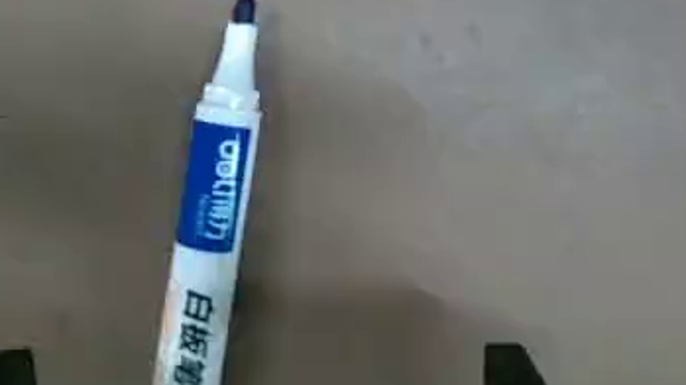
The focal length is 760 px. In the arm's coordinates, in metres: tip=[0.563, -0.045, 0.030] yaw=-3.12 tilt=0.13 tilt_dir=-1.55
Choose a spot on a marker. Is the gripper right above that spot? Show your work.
Marker: at (203, 240)
Going straight down, the gripper lands at: (273, 317)
Gap right in the image ≈ -0.015 m
Gap up in the image ≈ 0.020 m
Image right, in the arm's axes = (cos(yaw), sin(yaw)) = (cos(-3.12), sin(-3.12)) = (-1.000, -0.022)
Image up, in the arm's axes = (-sin(yaw), cos(yaw)) = (0.022, -1.000)
Move = gap right × image right + gap up × image up = -0.015 × (-1.000, -0.022) + 0.020 × (0.022, -1.000) = (0.015, -0.020) m
Target = tip + move = (0.563, -0.045) + (0.015, -0.020) = (0.578, -0.065) m
Length of the move = √(0.015² + (-0.020)²) = 0.025 m
Lined up (within 0.02 m)? 0.025 ≥ 0.02, so no
